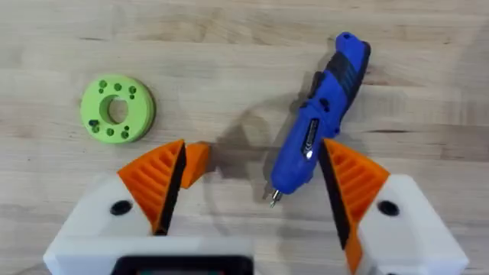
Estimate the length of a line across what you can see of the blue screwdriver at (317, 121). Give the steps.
True size: about 19.9 cm
Endpoints: (285, 193), (356, 37)
Size in pixels = sqrt((356 - 285)^2 + (193 - 37)^2) = 171 px
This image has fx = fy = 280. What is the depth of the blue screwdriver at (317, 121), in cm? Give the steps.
Distance from the camera = focal length * true size / size in pixels = 280 * 19.9 / 171 = 32.6 cm
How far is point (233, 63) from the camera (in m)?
0.36
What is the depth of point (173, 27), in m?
0.36
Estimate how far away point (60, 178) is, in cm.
37.7
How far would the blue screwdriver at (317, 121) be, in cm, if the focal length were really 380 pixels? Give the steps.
Distance from the camera = focal length * true size / size in pixels = 380 * 19.9 / 171 = 44.2 cm
